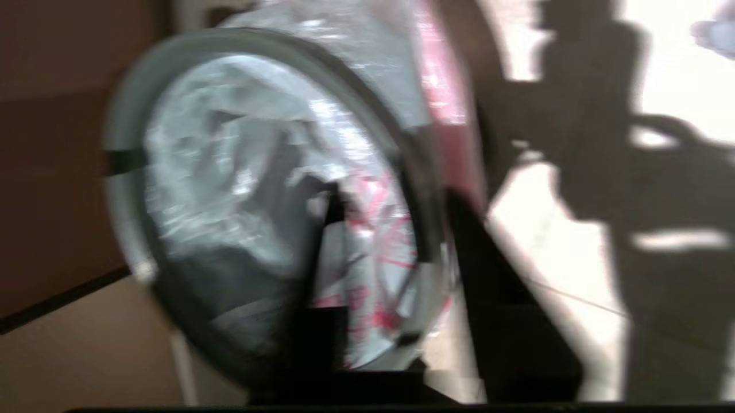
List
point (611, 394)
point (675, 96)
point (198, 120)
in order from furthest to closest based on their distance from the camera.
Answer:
point (611, 394), point (675, 96), point (198, 120)

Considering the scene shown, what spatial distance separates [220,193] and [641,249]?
40.8cm

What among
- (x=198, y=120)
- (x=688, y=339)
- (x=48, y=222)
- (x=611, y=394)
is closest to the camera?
(x=198, y=120)

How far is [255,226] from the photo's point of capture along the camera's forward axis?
258mm

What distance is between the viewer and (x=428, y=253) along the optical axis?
0.155 m

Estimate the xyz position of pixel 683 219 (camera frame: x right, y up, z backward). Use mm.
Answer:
(303, -11, -353)

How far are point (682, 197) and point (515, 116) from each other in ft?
0.568

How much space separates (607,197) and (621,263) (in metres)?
0.075

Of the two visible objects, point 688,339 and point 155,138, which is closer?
point 155,138

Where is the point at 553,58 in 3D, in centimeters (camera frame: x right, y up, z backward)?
(18.4, 14.9, -36.4)

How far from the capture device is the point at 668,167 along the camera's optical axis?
1.134ft

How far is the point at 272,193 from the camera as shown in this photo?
0.254 meters

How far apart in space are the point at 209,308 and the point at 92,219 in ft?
1.557

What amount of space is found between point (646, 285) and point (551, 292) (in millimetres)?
96

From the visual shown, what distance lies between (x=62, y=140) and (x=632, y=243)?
74.0 cm

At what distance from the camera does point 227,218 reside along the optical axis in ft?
0.839

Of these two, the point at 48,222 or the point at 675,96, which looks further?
the point at 48,222

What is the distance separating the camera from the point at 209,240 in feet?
0.856

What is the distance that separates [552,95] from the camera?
37.6 cm

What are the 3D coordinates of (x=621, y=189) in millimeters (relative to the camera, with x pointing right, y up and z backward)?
(256, 19, -372)

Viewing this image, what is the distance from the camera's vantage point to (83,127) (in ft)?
1.779

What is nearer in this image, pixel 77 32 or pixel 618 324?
pixel 618 324

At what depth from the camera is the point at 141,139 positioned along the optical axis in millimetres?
223
